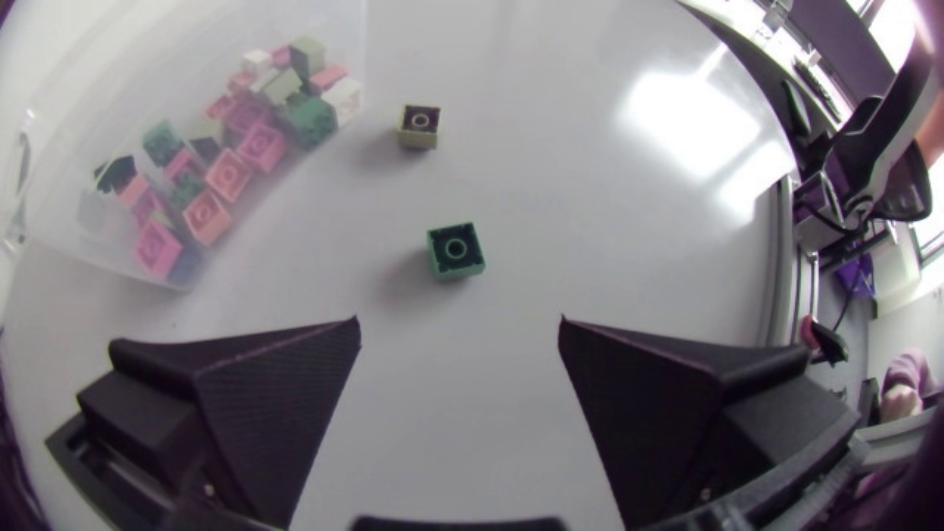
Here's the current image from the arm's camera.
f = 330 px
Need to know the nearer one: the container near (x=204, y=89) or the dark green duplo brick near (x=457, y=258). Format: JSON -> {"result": "container"}
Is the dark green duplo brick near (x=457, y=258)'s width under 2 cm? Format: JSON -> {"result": false}
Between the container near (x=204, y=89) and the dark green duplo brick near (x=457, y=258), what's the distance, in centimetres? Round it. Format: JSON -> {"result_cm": 18}
